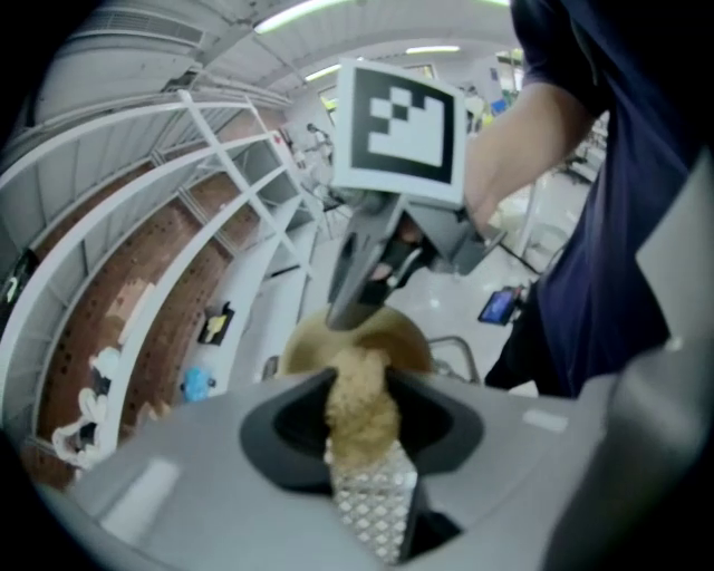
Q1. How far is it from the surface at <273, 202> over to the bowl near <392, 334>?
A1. 235.1cm.

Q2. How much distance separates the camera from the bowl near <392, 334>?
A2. 15.2cm.

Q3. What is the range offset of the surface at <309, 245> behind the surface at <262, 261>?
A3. 69.5cm.

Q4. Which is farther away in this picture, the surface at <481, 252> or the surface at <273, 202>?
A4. The surface at <273, 202>.

